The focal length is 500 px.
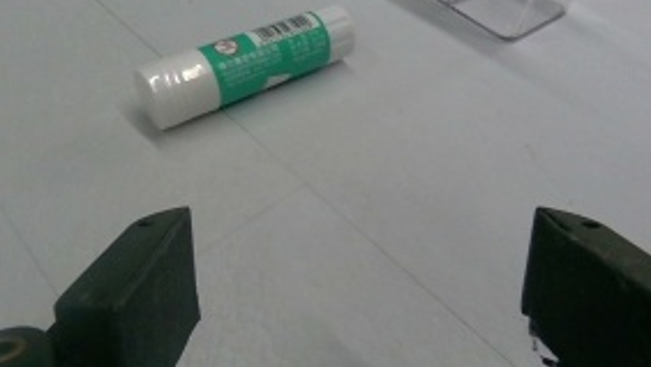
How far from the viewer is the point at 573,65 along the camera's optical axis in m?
0.258

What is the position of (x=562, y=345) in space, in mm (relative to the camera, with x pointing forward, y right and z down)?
(89, 42, 29)

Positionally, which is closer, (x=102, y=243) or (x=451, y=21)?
(x=102, y=243)

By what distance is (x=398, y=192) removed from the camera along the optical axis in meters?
0.193

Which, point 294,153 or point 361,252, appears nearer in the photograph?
point 361,252

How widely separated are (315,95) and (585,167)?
11.8 centimetres

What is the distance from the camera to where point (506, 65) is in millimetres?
253

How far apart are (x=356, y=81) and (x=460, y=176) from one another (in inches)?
2.70

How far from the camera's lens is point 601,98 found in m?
0.242

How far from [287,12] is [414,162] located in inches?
4.68

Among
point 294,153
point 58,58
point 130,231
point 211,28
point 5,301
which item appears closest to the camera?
point 130,231

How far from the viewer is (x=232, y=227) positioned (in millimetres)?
177

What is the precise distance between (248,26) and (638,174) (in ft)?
0.631

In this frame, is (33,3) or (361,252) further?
(33,3)

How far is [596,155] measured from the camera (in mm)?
216

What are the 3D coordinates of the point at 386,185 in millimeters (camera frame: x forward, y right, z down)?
(195, 24, 1)

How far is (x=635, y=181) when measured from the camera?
0.683 ft

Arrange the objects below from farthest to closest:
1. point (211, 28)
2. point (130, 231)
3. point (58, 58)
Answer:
1. point (211, 28)
2. point (58, 58)
3. point (130, 231)

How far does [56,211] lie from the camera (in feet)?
0.577

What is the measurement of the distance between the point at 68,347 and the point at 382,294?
0.372 feet

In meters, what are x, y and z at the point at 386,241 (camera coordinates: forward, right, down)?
(0.178, 0.022, 0.021)

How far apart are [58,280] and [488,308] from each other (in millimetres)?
140

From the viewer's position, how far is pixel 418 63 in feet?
0.819
